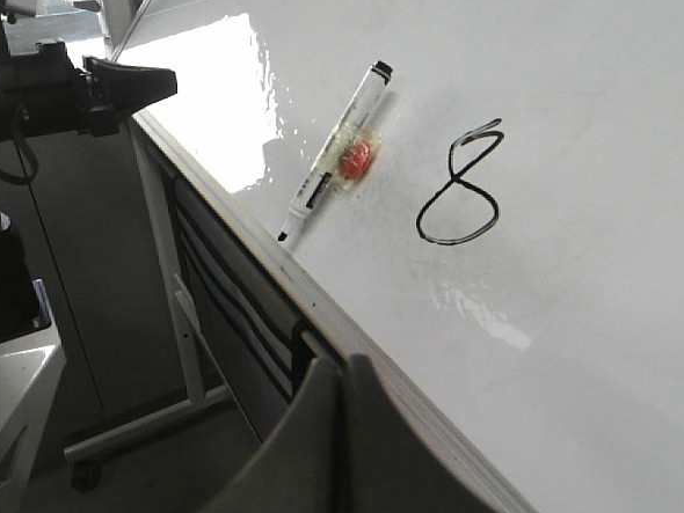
Q: Report the point-to-point distance between pixel <106, 87> and the castor @ <86, 474>.
[A] 116.3cm
[B] 247.5cm
[C] 25.7cm
[D] 54.7cm
A: A
Q: Of the two, pixel <52, 279> and the castor @ <86, 474>, which one is farther back?
[A] the castor @ <86, 474>
[B] pixel <52, 279>
A: A
Q: Report the point-to-point distance between pixel <529, 511> and pixel <30, 434>.
[A] 77.7cm
[B] 141.5cm
[C] 23.4cm
[D] 42.7cm
A: D
Q: Distance of pixel <26, 314> from the lens?
[A] 109.0cm
[B] 50.5cm
A: B
Q: Tell which is farther away: pixel <30, 434> or pixel <529, 511>.
[A] pixel <30, 434>
[B] pixel <529, 511>
A: A
Q: Looking at this photo, what's the depth of pixel <71, 481>?
[A] 133.6cm
[B] 77.2cm
A: A
Q: Say how far pixel <26, 314> is from pixel <613, 51>.
[A] 88.9cm
[B] 49.4cm
A: B
Q: How much distance separates the camera from pixel <106, 87>?
[A] 92.9cm
[B] 29.9cm
[C] 63.7cm
[D] 43.6cm
A: D
